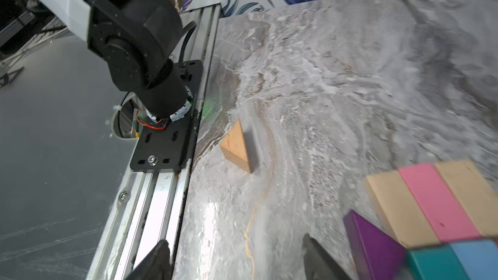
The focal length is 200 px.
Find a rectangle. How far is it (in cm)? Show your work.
Position in the image: (451, 223)
Edge pixels: (423, 213), (452, 194)
Apparent size = sqrt((452 - 423)^2 + (213 - 194)^2) = 35 px
Real size: about 3.0 cm
Distance from the camera = focal length * real size / apparent size = 200 * 3.0 / 35 = 17.1 cm
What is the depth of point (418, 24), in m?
0.307
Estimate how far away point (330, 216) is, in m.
0.189
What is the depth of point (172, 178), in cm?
24.3
